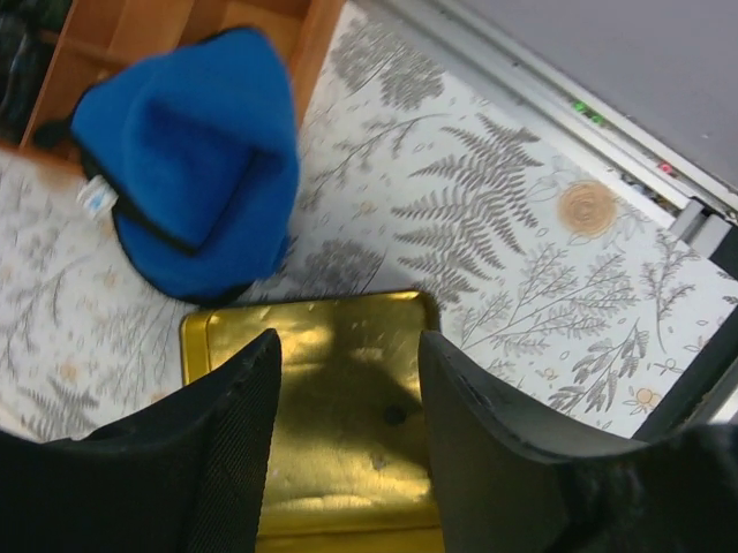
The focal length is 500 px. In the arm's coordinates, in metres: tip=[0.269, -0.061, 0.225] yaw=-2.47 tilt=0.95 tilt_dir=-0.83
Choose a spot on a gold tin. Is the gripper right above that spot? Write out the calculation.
Gold tin: at (347, 490)
Going straight down, the gripper lands at: (384, 329)
Error right in the image ≈ -0.029 m
Error up in the image ≈ -0.116 m
Image right, in the arm's axes = (cos(yaw), sin(yaw)) = (cos(-2.47), sin(-2.47)) = (-0.783, -0.622)
Image up, in the arm's axes = (-sin(yaw), cos(yaw)) = (0.622, -0.783)
Move = error right × image right + error up × image up = -0.029 × (-0.783, -0.622) + (-0.116) × (0.622, -0.783) = (-0.049, 0.109) m
New position = tip + move = (0.269, -0.061) + (-0.049, 0.109) = (0.220, 0.048) m
Distance to move = √((-0.049)² + 0.109²) = 0.120 m
Lined up (within 0.02 m)? 0.120 ≥ 0.02, so no
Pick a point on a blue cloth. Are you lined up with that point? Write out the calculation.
Blue cloth: at (185, 126)
Going straight down, the gripper lands at: (384, 329)
Error right in the image ≈ -0.108 m
Error up in the image ≈ 0.119 m
Image right, in the arm's axes = (cos(yaw), sin(yaw)) = (cos(-2.47), sin(-2.47)) = (-0.783, -0.622)
Image up, in the arm's axes = (-sin(yaw), cos(yaw)) = (0.622, -0.783)
Move = error right × image right + error up × image up = -0.108 × (-0.783, -0.622) + 0.119 × (0.622, -0.783) = (0.159, -0.026) m
New position = tip + move = (0.269, -0.061) + (0.159, -0.026) = (0.428, -0.087) m
Distance to move = √(0.159² + (-0.026)²) = 0.161 m
Lined up (within 0.02 m)? 0.161 ≥ 0.02, so no
